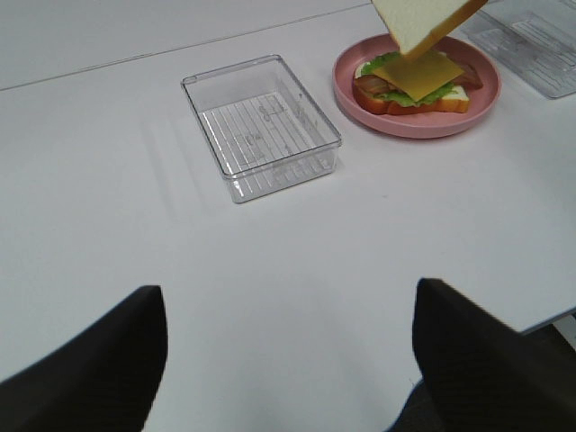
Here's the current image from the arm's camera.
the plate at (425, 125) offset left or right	Right by 0.17 metres
